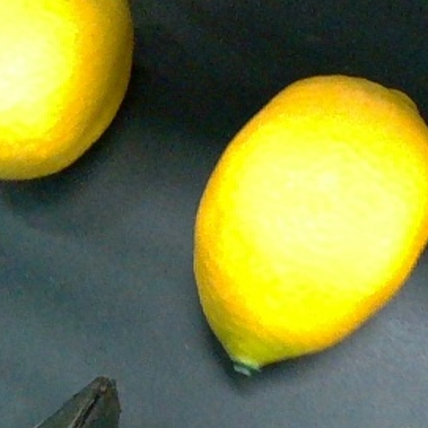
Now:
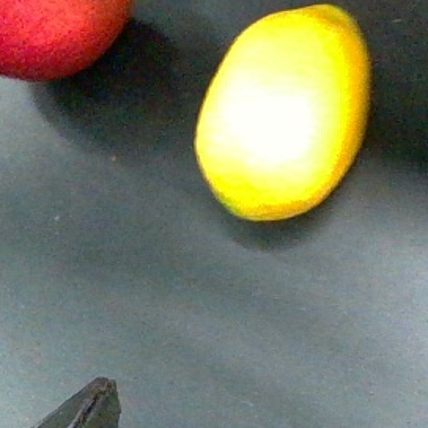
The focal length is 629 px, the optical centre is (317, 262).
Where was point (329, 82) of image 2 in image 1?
[71, 27]
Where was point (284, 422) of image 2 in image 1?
[17, 403]
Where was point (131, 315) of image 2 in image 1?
out of view
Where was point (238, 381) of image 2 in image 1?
out of view
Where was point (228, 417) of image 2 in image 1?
out of view
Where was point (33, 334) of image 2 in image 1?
out of view
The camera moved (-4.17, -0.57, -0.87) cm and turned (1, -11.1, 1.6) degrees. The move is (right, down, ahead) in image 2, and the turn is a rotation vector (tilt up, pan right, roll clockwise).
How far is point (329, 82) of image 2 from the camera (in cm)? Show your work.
Match in image 1: (71, 27)
Lens distortion: small
Without the rotation = (71, 27) rotated by (-1, 11.1, -1.6) degrees = (198, 57)
Shift in x = 198 - 329 = -131 px
Pixels from centre = 198 - 317 = -119 px
Depth = (focal length · move right - pixels from centre · move ahead) / shift = (629 · (-4.17) - (-119) · (-0.87)) / (-131) = (-2622.93 - 103.53) / (-131) = -2726.46 / (-131) = 20.8 cm
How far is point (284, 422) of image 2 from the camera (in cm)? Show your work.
Match in image 1: (17, 403)
Lens distortion: small
Without the rotation = (17, 403) rotated by (-1, 11.1, -1.6) degrees = (158, 411)
Shift in x = 158 - 284 = -126 px
Pixels from centre = 158 - 317 = -159 px
Depth = (focal length · move right - pixels from centre · move ahead) / shift = (629 · (-4.17) - (-159) · (-0.87)) / (-126) = (-2622.93 - 138.33) / (-126) = -2761.26 / (-126) = 21.9 cm
